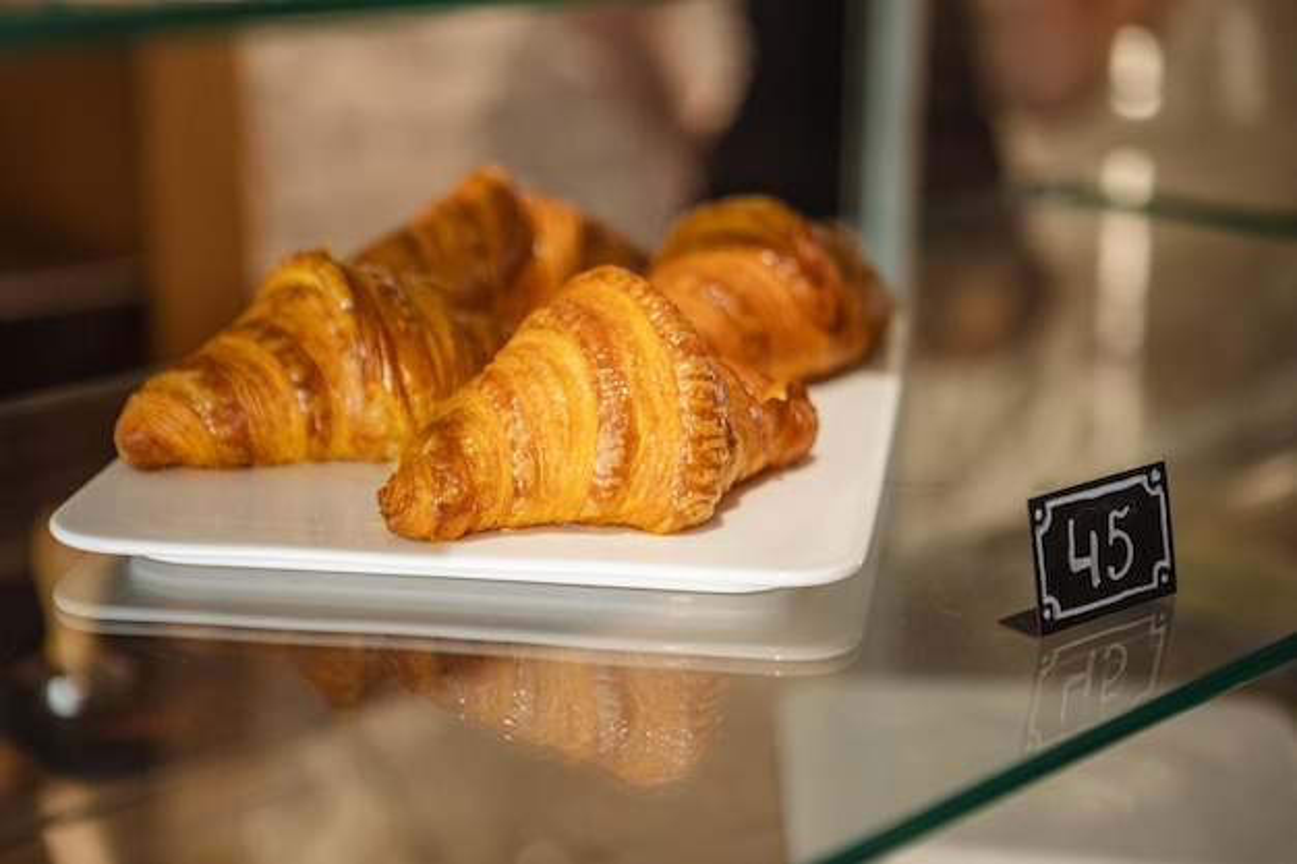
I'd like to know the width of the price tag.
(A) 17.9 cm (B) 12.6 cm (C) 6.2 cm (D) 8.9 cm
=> C
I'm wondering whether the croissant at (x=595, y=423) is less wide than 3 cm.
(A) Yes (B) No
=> B
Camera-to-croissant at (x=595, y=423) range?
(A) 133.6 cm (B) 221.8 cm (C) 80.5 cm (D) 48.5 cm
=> C
